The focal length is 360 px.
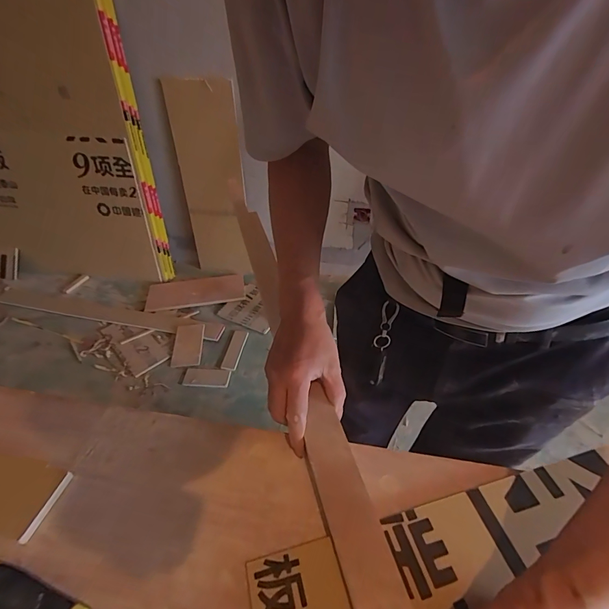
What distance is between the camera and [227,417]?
4.149 feet

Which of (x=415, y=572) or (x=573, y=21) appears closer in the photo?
(x=573, y=21)

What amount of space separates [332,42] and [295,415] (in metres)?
0.337

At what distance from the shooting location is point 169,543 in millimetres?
354

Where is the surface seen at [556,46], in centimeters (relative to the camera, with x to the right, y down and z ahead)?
(11.8, -12.1, 17.1)

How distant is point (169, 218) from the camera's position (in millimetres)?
1684

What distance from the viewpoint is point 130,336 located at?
1.529m

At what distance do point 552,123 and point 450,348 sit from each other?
341 mm

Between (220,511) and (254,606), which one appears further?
(220,511)

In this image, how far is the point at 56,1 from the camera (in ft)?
4.271

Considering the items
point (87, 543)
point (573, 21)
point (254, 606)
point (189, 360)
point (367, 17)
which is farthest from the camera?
point (189, 360)

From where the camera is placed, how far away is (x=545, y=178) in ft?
0.721

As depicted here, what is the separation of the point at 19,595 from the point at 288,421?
0.271 metres

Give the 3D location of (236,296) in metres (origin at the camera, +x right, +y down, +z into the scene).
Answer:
(-0.319, -0.038, 1.710)

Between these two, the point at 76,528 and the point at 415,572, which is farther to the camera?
the point at 76,528

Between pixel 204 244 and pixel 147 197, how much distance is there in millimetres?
320

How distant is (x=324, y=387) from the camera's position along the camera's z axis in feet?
1.446

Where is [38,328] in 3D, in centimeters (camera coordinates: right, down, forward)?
(-113.4, 10.1, 155.4)

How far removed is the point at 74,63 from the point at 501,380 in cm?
177.0

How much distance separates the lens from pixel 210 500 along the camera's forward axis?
0.384 metres

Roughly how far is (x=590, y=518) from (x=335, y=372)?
254 mm

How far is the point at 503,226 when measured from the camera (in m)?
0.262

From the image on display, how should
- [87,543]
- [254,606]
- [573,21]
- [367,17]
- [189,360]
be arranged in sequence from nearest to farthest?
[573,21]
[367,17]
[254,606]
[87,543]
[189,360]
